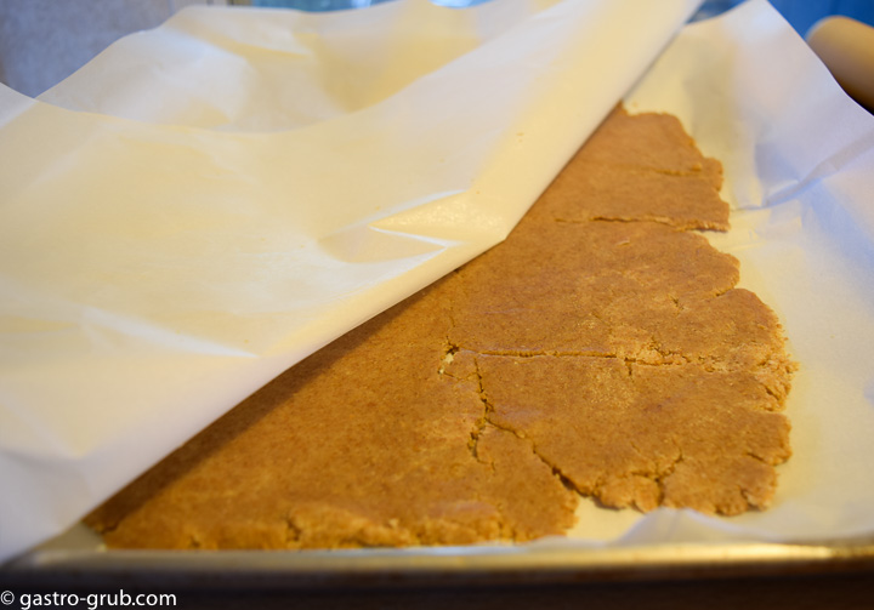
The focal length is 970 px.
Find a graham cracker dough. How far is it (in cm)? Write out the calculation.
Location: (509, 385)
Edge pixels: (111, 545), (747, 292)
Apparent size = sqrt((747 - 111)**2 + (545 - 292)**2) = 684 px
Real size ~ 27.0 cm
Depth = focal length * real size / apparent size = 970 * 27.0 / 684 = 38.3 cm
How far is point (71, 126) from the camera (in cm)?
45.2
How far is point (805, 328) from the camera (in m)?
0.419
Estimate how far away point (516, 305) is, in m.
0.429
